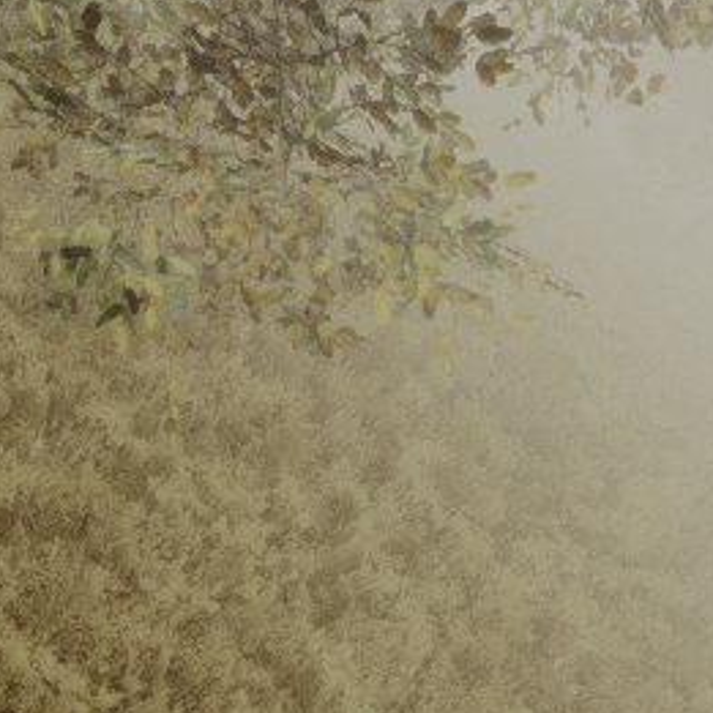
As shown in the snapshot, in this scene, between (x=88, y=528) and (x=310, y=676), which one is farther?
(x=310, y=676)

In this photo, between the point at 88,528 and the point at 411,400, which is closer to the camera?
the point at 88,528

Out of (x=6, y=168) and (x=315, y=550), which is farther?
(x=6, y=168)

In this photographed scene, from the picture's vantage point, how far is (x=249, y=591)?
5698 millimetres

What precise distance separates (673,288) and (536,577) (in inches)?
640

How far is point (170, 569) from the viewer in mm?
5531

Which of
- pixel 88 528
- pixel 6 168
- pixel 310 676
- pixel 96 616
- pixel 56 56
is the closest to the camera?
pixel 96 616

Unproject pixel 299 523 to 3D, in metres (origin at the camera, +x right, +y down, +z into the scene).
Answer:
(-0.48, 1.23, 6.80)

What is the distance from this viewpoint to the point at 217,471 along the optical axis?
6487mm

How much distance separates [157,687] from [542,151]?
25.8m

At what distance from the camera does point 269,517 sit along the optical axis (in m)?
6.85

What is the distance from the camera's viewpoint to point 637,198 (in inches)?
1277

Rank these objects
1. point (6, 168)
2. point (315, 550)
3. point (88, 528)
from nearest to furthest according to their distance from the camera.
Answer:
point (88, 528) < point (315, 550) < point (6, 168)

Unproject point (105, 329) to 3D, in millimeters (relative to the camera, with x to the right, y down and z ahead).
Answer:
(-2050, -233, 6851)

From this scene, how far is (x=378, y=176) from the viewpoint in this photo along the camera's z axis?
483cm

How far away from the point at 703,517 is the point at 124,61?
959 cm

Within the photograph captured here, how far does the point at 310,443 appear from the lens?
748cm

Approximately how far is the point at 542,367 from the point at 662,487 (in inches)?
88.4

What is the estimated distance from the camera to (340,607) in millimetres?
6711

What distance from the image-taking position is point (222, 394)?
763 cm

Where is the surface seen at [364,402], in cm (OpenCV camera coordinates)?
(3, 43, 901)

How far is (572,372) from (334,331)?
27.2ft

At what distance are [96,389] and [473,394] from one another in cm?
551
